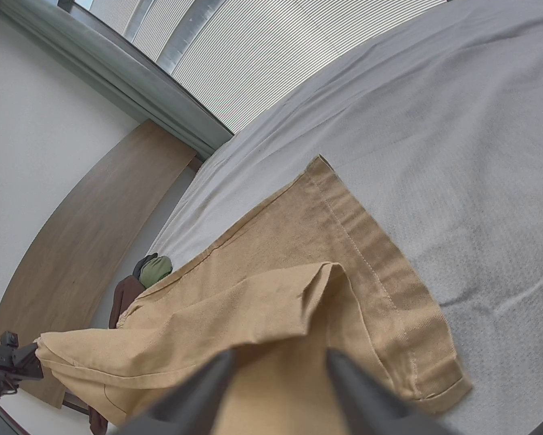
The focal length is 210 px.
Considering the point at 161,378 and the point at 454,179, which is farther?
the point at 161,378

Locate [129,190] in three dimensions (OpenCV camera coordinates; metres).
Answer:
(-0.728, -0.154, 0.961)

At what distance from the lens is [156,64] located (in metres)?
1.02

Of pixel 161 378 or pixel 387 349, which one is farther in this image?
pixel 161 378

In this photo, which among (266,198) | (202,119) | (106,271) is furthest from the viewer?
(202,119)

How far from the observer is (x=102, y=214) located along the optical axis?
2.719 ft

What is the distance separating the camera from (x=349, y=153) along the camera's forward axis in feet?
0.71

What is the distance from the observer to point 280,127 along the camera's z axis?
49.4cm

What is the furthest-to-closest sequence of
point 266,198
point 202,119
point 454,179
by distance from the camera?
point 202,119, point 266,198, point 454,179

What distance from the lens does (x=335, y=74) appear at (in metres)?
0.54

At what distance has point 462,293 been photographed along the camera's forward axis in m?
0.07

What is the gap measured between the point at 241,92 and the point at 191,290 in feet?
3.70

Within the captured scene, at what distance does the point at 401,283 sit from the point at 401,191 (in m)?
0.07

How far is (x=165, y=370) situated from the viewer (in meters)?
0.13

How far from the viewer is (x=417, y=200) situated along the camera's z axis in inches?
4.77

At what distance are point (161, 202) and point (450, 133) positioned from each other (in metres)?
1.22

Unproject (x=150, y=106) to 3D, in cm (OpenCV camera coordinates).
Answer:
(-70.5, -65.9, 106.5)

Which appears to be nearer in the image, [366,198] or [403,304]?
[403,304]

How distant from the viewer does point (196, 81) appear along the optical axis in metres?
1.07

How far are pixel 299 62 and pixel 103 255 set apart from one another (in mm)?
1275

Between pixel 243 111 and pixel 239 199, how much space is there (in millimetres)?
978

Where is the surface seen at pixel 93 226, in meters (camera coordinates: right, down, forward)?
(-0.810, 0.020, 0.783)

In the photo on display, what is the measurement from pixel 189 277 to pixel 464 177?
35.7cm
